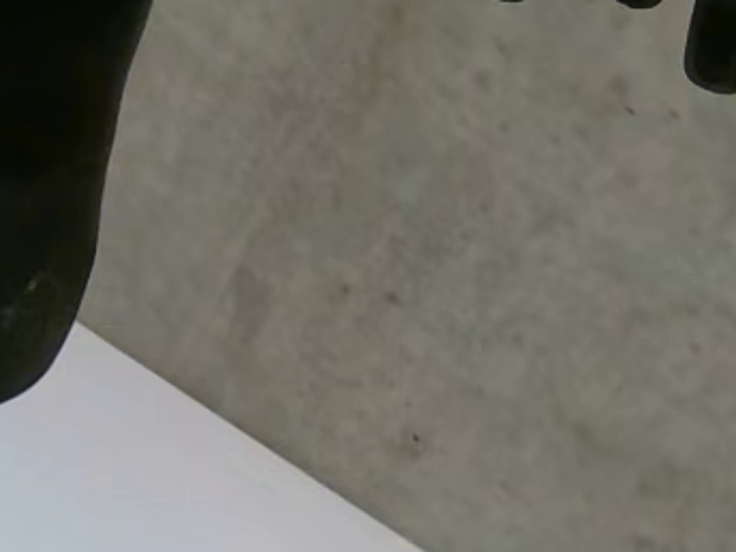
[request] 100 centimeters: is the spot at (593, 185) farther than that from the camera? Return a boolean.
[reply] false
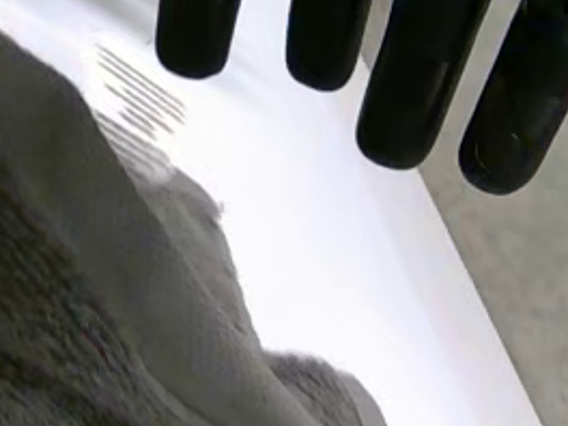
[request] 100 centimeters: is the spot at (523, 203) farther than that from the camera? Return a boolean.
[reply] false
